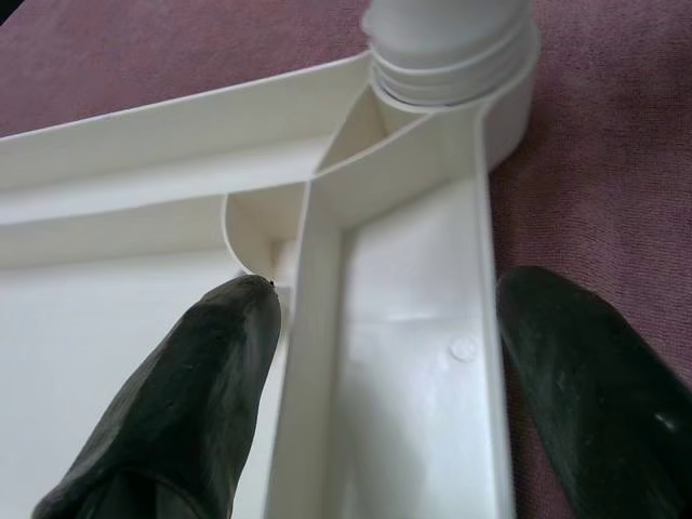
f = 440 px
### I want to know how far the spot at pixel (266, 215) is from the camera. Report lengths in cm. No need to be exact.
Depth: 17 cm.

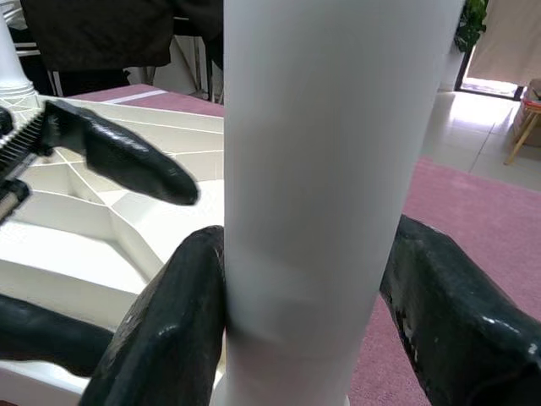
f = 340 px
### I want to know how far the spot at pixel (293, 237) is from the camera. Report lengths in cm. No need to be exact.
Depth: 6 cm.

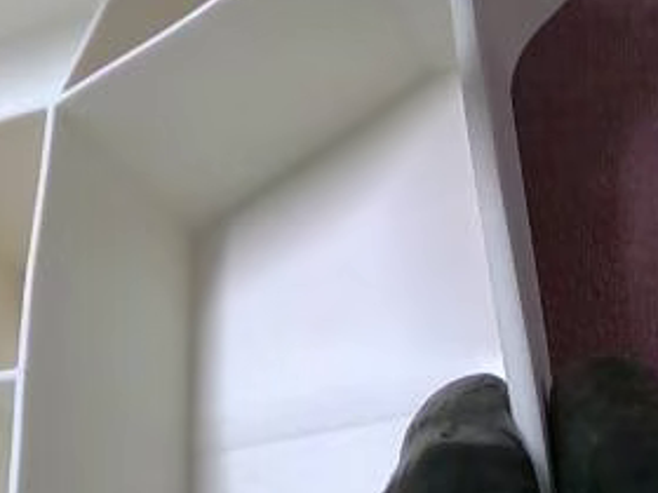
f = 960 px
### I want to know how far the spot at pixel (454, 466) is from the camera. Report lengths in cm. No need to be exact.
Depth: 7 cm.

